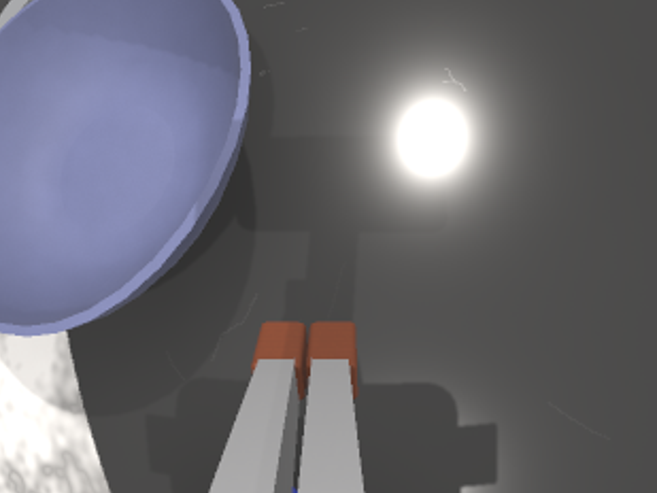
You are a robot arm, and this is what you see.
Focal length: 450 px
Query: What's the z-distance of the bowl near [88, 145] from the camera? Answer in inches.
Result: ~6.8 inches
Query: How far does the bowl near [88, 145] sit from point [626, 324]? Answer in inches.
Result: ~8.8 inches
Query: If I'm looking through this camera, how far away is point [60, 381]? Answer in inches.
Result: ~6.0 inches
Query: I'd like the distance from the camera to point [653, 18]. Answer in inches.
Result: ~6.5 inches
Query: Estimate the camera's range to point [322, 45]. Answer in inches.
Result: ~6.9 inches
Query: Please determine how far apart point [100, 168] and point [526, 239] are. Answer in inches.
Result: ~6.6 inches
